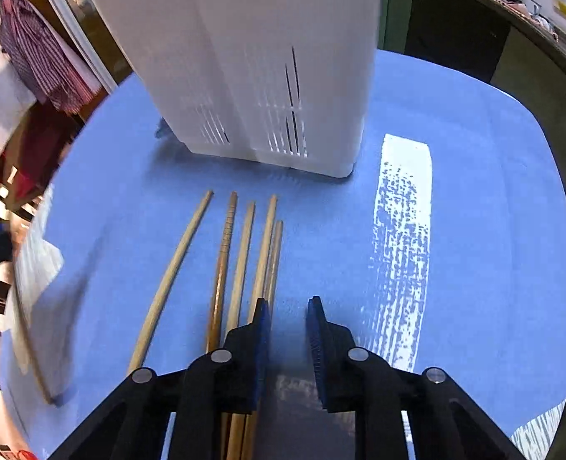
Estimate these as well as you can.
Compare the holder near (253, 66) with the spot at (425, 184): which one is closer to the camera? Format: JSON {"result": "holder near (253, 66)"}
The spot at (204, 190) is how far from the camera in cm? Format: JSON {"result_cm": 18.2}
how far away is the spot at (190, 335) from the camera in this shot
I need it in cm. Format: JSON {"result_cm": 14.0}
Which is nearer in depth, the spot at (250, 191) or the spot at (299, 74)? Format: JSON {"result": "spot at (299, 74)"}
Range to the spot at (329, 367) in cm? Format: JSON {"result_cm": 7.4}
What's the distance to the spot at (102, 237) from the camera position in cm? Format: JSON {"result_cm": 18.1}
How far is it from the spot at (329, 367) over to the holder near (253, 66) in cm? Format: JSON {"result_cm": 12.7}
